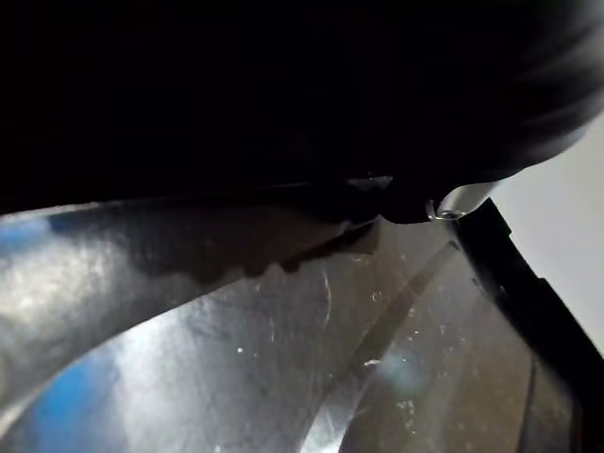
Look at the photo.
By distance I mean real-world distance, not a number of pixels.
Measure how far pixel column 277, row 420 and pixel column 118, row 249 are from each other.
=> Best guess: 6.7 centimetres.
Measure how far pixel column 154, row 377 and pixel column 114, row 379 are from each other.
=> Best guess: 0.8 centimetres.
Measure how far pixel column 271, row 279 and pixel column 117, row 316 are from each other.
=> Best guess: 4.5 centimetres.
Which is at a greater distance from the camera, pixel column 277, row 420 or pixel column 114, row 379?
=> That would be pixel column 277, row 420.
